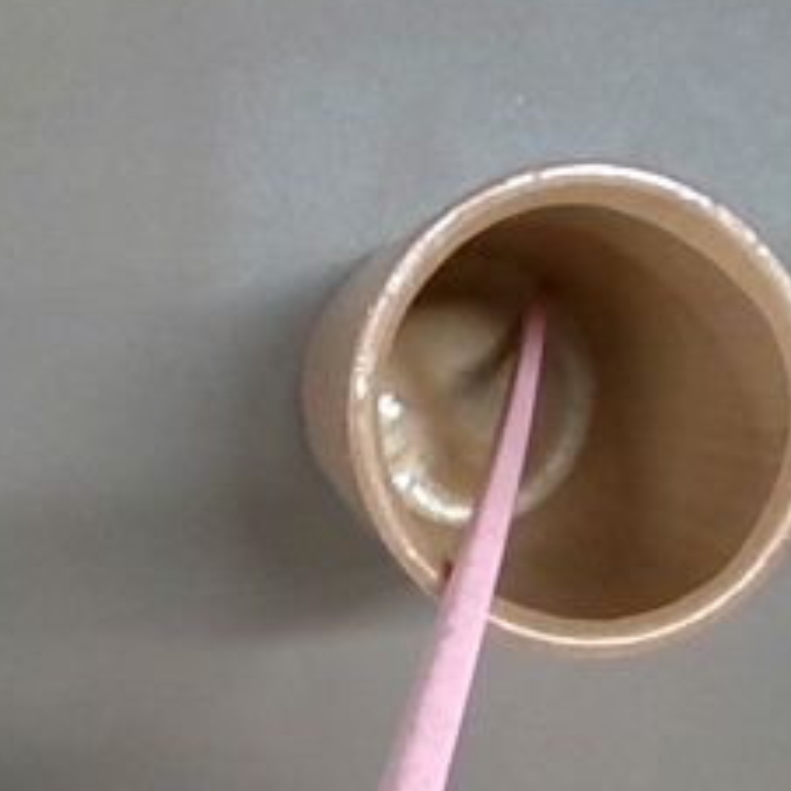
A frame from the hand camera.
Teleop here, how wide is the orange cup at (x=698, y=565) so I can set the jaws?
about 7.8 centimeters
